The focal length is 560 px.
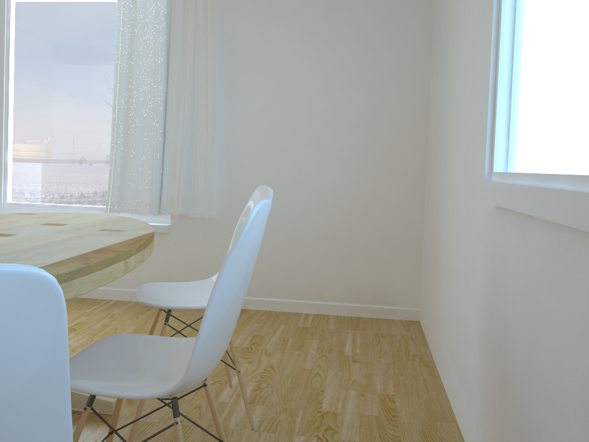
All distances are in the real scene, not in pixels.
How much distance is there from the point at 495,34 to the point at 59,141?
3269mm

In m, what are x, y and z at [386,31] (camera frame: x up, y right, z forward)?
(1.23, 0.59, 3.53)

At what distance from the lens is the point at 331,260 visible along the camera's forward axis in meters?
3.72

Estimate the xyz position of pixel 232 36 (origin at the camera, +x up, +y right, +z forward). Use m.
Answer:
(1.24, -0.42, 3.65)

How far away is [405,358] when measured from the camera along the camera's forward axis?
116 inches

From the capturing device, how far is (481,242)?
1.91 meters

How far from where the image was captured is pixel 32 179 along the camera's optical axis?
401 cm

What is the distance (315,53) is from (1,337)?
3352mm

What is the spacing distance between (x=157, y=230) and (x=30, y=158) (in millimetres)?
1129

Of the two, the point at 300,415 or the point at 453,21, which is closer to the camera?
the point at 300,415

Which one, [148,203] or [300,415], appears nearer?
[300,415]

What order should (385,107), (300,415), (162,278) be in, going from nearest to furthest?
(300,415) < (385,107) < (162,278)

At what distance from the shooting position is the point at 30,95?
3954 millimetres

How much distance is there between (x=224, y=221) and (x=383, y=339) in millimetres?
1306

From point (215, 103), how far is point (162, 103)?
351mm

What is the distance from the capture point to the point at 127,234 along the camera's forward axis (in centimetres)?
193

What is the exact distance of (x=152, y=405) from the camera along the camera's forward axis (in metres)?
2.29

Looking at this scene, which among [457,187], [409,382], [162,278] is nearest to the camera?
[457,187]

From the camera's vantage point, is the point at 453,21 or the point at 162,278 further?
the point at 162,278

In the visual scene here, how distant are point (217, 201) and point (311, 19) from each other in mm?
1365

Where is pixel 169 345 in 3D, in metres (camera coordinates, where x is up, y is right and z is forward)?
(-0.35, -0.36, 1.61)

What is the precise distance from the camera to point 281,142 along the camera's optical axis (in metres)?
3.68

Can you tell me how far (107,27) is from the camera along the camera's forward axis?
3839 mm
